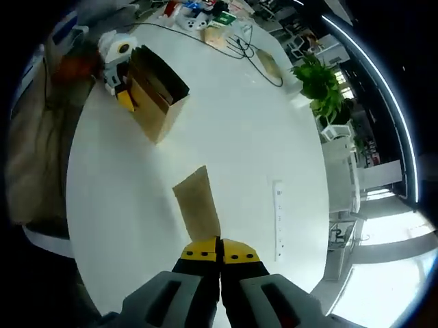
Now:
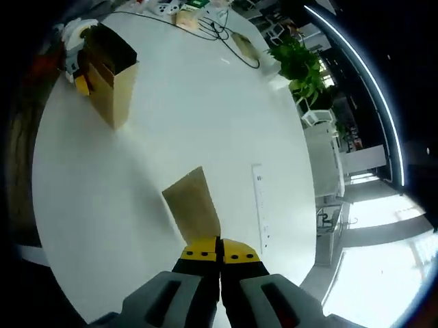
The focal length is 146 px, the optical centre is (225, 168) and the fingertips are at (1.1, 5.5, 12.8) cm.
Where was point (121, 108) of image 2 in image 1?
[166, 128]
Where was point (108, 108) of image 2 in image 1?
[154, 126]
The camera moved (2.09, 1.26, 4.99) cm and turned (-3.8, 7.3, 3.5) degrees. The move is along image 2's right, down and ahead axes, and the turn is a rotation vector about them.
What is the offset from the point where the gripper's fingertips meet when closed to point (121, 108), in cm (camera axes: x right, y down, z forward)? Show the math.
Match in image 1: (166, 128)
Lens distortion: too large to triangulate
Estimated depth: about 16.7 cm
Right of the camera: about -16.1 cm
Down from the camera: about -9.2 cm
Offset = (right, down, depth) - fingertips = (-16.1, -9.2, 16.7) - (1.1, 5.5, 12.8) = (-17.2, -14.7, 3.9) cm
If I closed now, would that point be between the fingertips? no
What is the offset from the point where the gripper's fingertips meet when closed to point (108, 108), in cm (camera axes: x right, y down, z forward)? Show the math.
Match in image 1: (154, 126)
Lens distortion: too large to triangulate
Estimated depth: about 15.0 cm
Right of the camera: about -17.6 cm
Down from the camera: about -9.1 cm
Offset = (right, down, depth) - fingertips = (-17.6, -9.1, 15.0) - (1.1, 5.5, 12.8) = (-18.7, -14.6, 2.2) cm
If I closed now, would that point be between the fingertips? no
